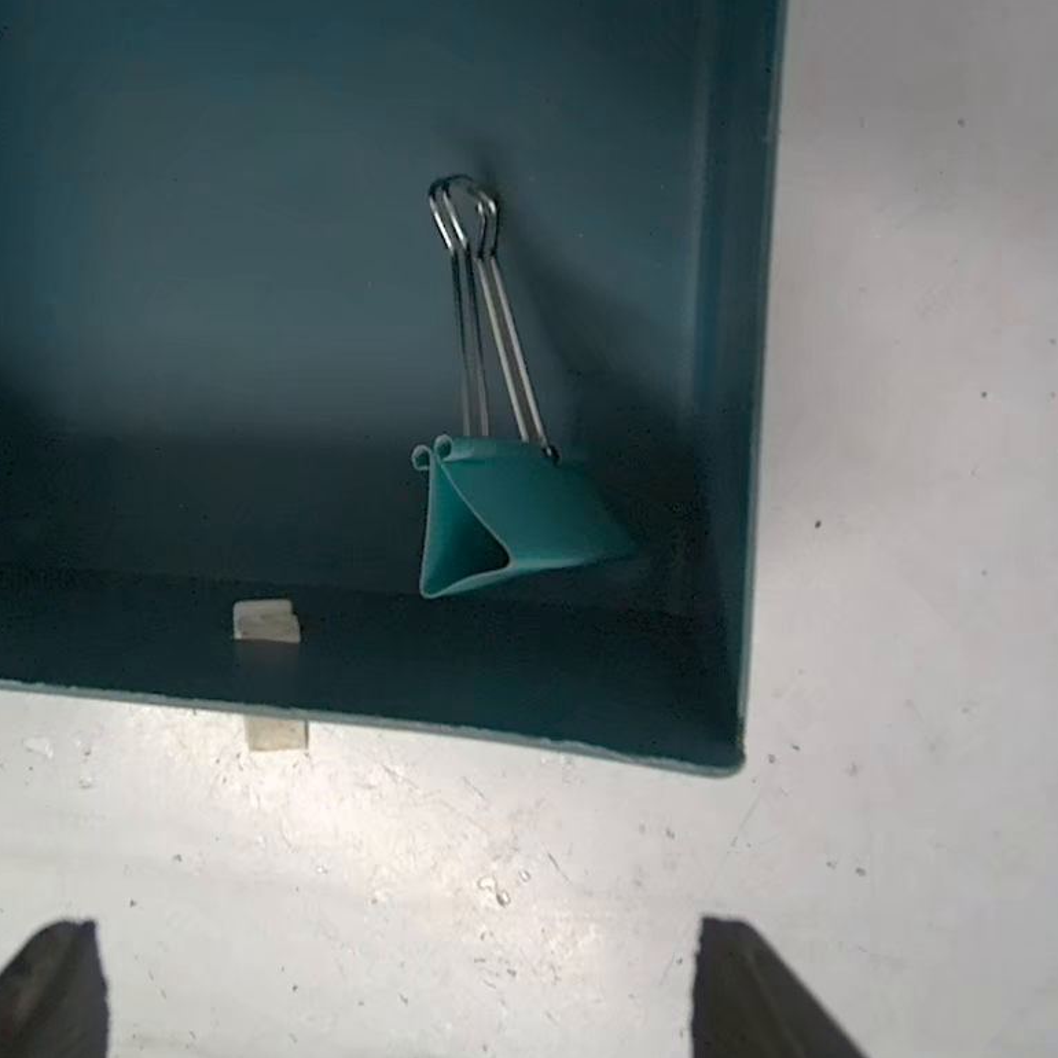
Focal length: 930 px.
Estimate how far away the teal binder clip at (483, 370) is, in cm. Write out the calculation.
Physical size: about 8.6 cm
Opposite edges: (441, 180), (528, 574)
Apparent size = sqrt((528 - 441)^2 + (574 - 180)^2) = 403 px
Distance from the camera = focal length * physical size / apparent size = 930 * 8.6 / 403 = 19.8 cm
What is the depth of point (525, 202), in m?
0.206
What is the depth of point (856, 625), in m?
0.206
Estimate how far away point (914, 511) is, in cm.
20.0
